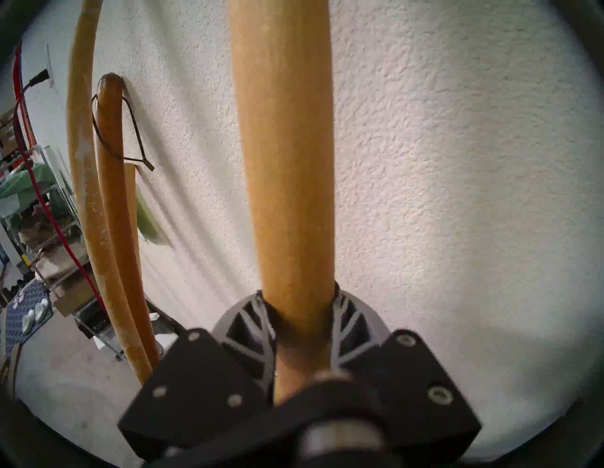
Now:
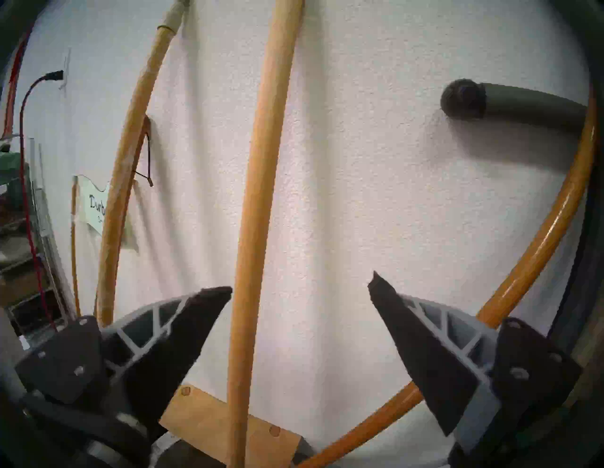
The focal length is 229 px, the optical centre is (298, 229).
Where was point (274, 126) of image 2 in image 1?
out of view
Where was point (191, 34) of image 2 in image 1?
out of view
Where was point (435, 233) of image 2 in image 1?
out of view
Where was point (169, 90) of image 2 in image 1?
[130, 26]
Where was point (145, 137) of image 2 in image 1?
[126, 104]
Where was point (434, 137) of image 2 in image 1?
out of view
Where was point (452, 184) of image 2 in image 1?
out of view
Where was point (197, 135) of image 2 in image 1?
[178, 73]
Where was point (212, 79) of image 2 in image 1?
out of view
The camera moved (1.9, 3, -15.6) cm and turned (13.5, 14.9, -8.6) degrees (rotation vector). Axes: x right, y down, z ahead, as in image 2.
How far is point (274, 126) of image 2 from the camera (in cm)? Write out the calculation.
Match in image 1: out of view, so can't triangulate
Depth by eye ≈ 22.6 cm
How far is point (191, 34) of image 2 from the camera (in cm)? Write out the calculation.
Match in image 1: out of view, so can't triangulate
Depth by eye ≈ 28.9 cm
